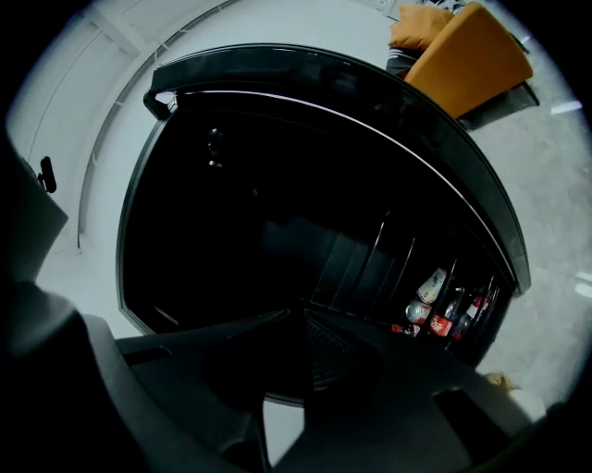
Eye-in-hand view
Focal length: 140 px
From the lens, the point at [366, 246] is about 417 mm away.
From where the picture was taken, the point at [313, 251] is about 425 mm away.
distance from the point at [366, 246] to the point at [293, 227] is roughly 239 mm
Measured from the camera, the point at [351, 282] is 420 mm away.
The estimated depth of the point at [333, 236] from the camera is 422 mm.
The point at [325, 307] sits 422 mm from the camera.
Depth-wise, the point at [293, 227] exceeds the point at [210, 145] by 262 mm.
